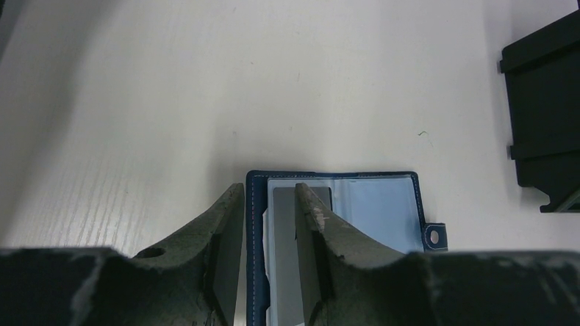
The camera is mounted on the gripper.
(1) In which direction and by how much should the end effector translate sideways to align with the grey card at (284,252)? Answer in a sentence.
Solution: The arm's lateral step to align the jaws with the grey card at (284,252) is 0.8 cm right.
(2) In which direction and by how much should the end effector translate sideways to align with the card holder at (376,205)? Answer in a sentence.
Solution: The arm's lateral step to align the jaws with the card holder at (376,205) is 8.0 cm right.
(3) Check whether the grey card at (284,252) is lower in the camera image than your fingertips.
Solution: Yes.
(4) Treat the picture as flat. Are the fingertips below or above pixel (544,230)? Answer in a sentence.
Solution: In the picture, the fingertips are above pixel (544,230).
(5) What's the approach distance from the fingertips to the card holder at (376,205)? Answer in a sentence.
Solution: The approach depth from the fingertips to the card holder at (376,205) is about 4.0 cm.
